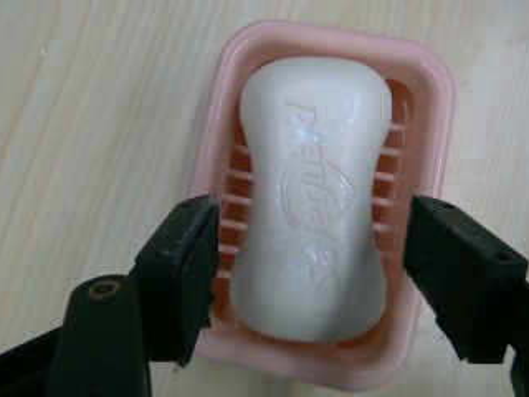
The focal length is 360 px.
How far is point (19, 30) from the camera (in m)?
0.168
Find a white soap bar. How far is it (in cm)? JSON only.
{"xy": [306, 277], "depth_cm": 10.7}
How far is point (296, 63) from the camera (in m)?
0.116
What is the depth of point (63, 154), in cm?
16.3
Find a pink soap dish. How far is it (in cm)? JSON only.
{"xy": [352, 366], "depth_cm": 11.9}
